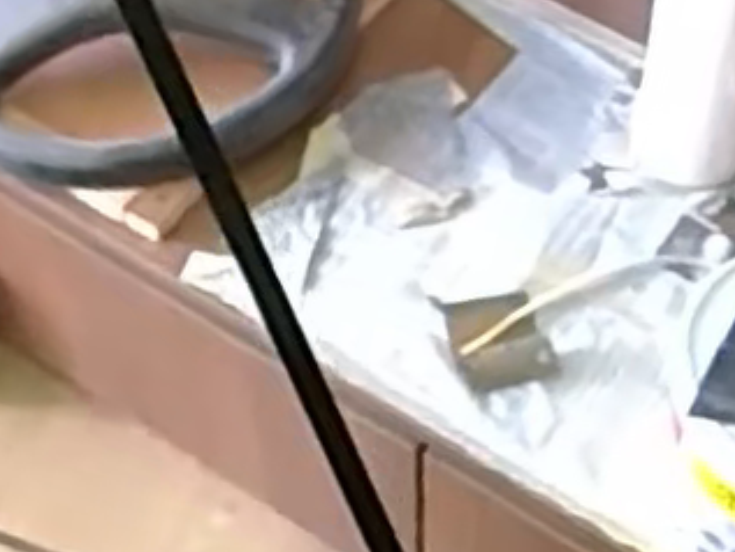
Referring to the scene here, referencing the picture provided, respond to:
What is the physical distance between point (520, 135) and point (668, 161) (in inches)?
4.86

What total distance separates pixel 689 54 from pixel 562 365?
10.86 inches

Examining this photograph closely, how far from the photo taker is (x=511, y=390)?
110.4 cm

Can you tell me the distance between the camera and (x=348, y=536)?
139.0 centimetres

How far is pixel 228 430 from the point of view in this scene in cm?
140.9

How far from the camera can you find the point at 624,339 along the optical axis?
1128 mm

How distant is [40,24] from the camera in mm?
1239

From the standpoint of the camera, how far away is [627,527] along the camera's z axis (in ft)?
3.42

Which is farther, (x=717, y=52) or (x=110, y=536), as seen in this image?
(x=110, y=536)

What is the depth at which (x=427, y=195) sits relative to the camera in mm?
1221

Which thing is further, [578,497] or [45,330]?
[45,330]

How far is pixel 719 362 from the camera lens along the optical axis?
35.18 inches

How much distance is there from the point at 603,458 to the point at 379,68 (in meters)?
0.41

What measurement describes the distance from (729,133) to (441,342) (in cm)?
30.0

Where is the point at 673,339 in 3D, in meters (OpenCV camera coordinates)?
(0.232, 0.048, 1.134)

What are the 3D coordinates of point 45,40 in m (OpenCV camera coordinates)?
(-0.260, -0.190, 1.238)

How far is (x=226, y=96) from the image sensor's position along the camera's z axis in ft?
4.04

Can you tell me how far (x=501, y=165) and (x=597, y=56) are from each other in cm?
14.0

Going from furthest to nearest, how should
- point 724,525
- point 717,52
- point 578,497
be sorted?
point 717,52, point 578,497, point 724,525

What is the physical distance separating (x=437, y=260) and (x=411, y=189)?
2.93 inches

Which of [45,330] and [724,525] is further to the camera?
[45,330]

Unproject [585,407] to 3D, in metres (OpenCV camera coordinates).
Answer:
(0.159, 0.095, 1.096)

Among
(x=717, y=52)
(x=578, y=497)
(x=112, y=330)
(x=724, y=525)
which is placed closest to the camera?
(x=724, y=525)
